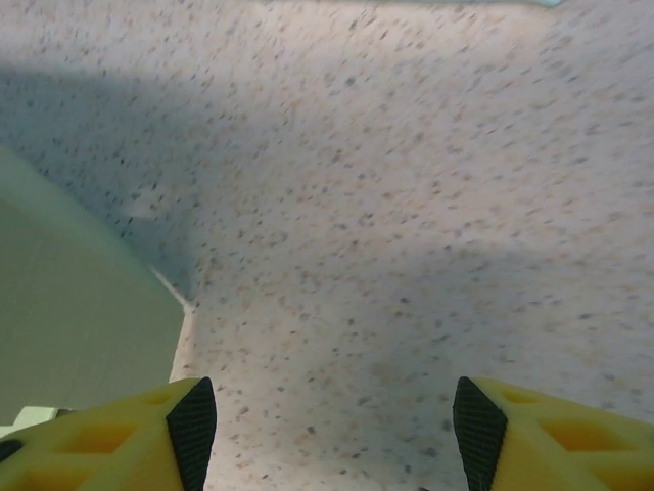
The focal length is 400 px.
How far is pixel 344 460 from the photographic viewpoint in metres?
0.136

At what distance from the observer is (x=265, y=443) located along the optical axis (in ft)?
0.467

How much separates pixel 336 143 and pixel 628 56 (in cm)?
12.1

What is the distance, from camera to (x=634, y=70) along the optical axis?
156 millimetres

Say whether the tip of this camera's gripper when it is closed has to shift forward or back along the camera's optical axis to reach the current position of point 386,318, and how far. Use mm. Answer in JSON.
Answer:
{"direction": "forward", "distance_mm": 54}

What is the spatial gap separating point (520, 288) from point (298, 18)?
160 millimetres

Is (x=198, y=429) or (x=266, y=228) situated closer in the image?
(x=198, y=429)

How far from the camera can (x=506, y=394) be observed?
8.0cm

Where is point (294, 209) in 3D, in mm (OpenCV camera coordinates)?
(-14, -17, 166)

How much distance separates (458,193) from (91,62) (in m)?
0.202

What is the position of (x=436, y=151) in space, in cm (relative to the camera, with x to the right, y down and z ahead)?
(4.4, -3.9, 16.1)

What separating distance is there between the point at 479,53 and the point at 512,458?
162mm

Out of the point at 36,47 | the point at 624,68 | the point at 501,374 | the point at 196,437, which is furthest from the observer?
the point at 36,47

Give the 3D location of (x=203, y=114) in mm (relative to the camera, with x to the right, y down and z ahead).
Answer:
(-59, -64, 188)

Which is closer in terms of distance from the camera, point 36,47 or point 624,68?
point 624,68

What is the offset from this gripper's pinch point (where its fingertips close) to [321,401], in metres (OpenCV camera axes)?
(-0.004, 0.020, 0.050)

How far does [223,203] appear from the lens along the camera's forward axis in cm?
17.3

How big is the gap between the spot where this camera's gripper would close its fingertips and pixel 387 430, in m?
0.054

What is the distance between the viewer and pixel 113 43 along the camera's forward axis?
213mm

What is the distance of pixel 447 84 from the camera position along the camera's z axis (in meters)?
0.169

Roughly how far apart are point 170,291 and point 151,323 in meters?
0.025

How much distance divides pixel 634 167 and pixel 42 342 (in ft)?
0.640

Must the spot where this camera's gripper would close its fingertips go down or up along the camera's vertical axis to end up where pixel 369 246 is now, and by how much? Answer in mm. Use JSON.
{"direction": "up", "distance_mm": 36}

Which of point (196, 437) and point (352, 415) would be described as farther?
point (352, 415)

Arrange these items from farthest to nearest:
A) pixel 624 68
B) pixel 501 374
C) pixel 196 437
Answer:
pixel 624 68 > pixel 501 374 > pixel 196 437

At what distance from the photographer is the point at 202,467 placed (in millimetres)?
86

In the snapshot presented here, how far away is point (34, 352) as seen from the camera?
9.3 centimetres
